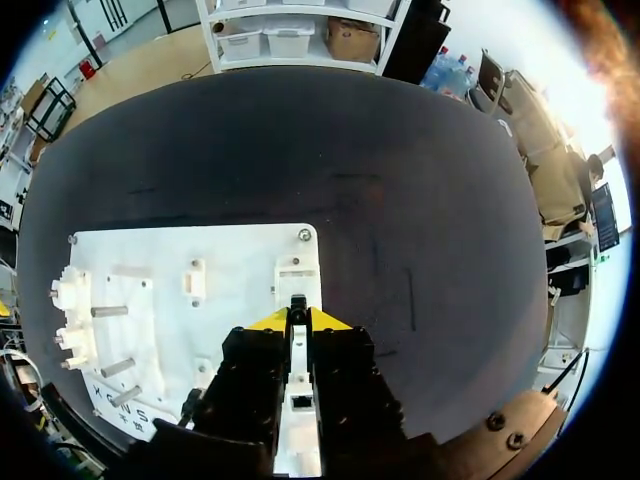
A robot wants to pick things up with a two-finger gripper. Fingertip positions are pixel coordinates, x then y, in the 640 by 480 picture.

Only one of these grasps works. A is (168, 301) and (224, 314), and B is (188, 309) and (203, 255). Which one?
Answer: B

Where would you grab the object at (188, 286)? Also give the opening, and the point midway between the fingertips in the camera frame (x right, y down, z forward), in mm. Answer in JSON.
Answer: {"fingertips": [[177, 280], [215, 283]], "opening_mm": 34, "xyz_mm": [-85, 36, 141]}

